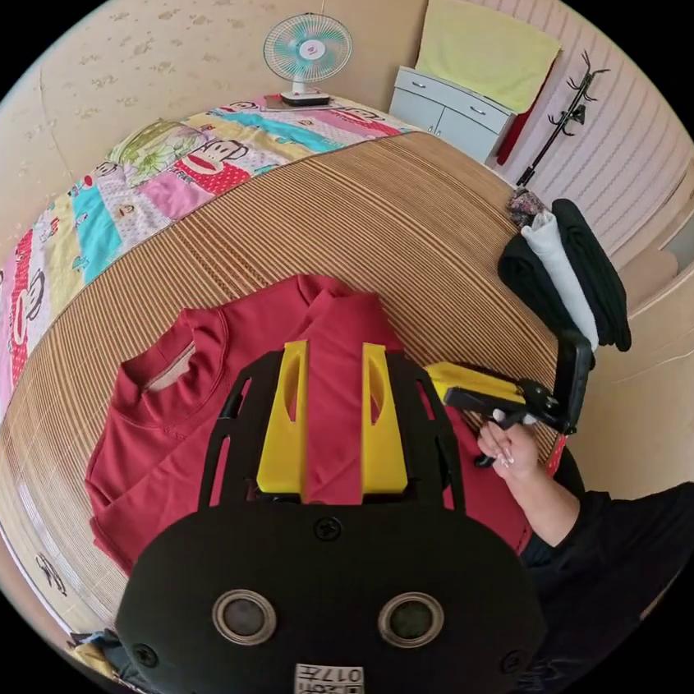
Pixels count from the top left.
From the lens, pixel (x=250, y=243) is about 35.5 cm away.
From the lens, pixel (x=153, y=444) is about 20.5 cm away.
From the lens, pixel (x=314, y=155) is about 48.8 cm away.
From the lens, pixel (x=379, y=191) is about 45.5 cm away.
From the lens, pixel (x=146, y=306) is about 28.0 cm away.
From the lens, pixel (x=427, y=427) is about 7.9 cm away.
